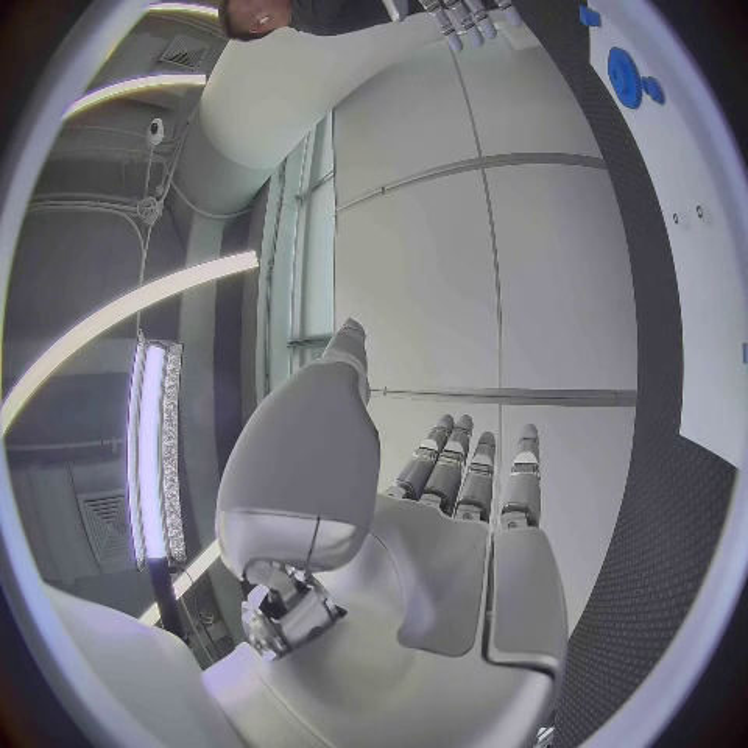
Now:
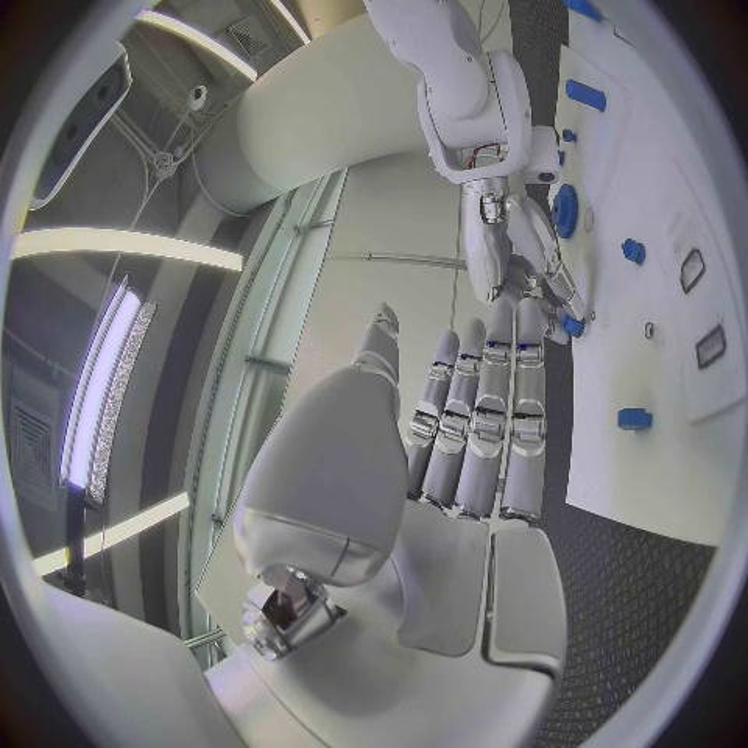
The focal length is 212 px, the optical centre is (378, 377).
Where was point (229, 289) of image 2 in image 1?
[253, 286]
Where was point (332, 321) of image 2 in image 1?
[363, 273]
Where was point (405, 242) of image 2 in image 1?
[418, 159]
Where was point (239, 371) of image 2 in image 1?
[284, 359]
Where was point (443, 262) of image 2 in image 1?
[465, 166]
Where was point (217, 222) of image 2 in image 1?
[220, 230]
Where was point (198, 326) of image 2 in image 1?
[234, 335]
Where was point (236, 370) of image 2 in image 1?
[281, 359]
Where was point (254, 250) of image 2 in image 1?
[264, 239]
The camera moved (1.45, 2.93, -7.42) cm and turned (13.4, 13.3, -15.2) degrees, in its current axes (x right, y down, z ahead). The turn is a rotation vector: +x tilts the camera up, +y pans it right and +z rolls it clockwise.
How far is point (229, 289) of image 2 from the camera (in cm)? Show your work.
Match in image 1: (253, 286)
Lens distortion: too large to triangulate
Estimated depth ≈ 150.6 cm
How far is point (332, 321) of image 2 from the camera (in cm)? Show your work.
Match in image 1: (363, 273)
Lens distortion: too large to triangulate
Estimated depth ≈ 121.4 cm
